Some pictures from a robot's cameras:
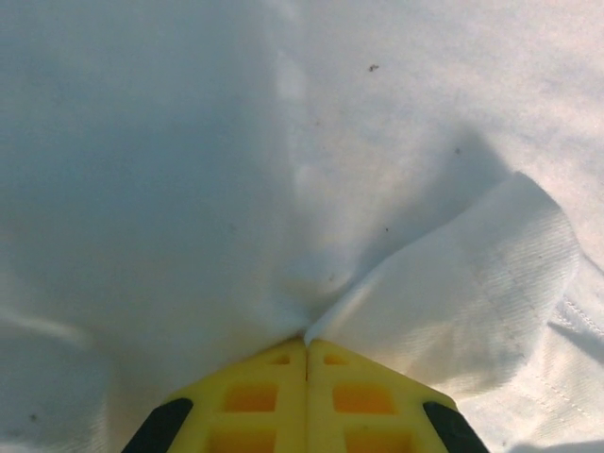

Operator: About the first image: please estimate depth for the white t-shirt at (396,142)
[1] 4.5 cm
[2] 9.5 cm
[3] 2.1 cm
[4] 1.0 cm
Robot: 2
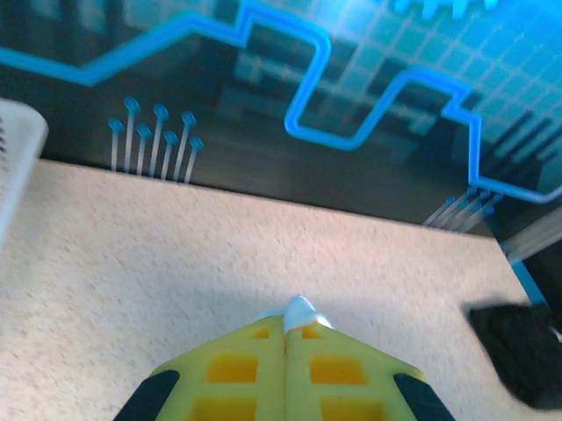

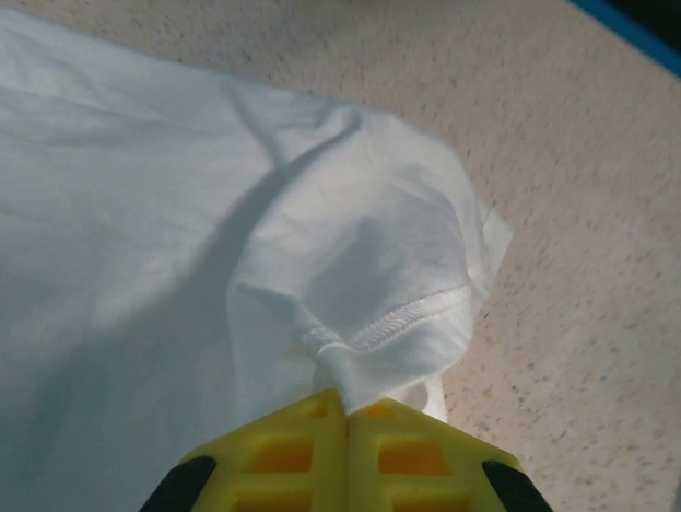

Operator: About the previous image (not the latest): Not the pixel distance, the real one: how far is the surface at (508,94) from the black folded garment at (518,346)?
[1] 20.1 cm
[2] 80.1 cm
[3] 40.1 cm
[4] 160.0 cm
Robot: 3
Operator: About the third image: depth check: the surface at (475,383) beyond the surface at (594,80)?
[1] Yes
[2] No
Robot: 2
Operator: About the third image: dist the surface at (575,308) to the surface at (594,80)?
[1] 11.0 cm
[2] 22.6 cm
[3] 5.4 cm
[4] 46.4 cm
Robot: 2
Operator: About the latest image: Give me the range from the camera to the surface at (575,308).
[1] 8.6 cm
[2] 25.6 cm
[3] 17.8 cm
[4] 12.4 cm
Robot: 2
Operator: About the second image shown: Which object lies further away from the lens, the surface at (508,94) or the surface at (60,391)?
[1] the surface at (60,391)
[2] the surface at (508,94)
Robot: 2
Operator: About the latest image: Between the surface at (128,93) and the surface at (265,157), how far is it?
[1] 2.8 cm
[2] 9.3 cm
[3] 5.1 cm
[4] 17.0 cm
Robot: 2
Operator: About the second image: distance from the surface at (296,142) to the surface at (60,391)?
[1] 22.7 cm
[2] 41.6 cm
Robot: 2
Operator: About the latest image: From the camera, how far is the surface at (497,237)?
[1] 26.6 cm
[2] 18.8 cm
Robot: 1
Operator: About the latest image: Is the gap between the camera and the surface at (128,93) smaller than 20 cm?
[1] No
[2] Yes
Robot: 1
